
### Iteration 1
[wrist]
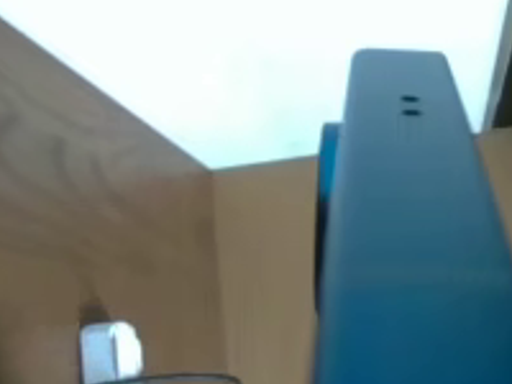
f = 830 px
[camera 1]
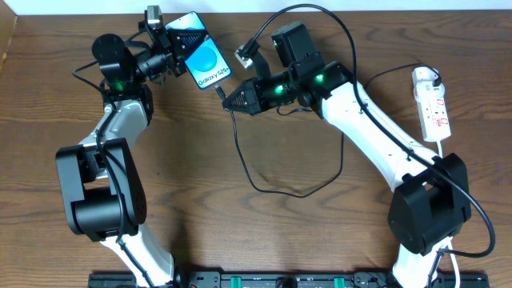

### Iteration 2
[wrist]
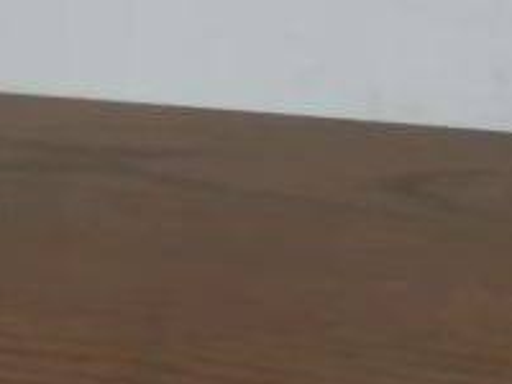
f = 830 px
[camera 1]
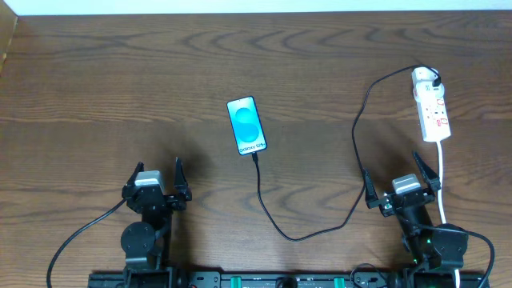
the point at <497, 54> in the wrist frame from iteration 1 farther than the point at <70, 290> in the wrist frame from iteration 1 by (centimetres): 10.6
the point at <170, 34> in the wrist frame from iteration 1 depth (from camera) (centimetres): 65.9
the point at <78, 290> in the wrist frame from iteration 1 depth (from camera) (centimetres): 66.4
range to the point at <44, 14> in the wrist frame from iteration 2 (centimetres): 64.2
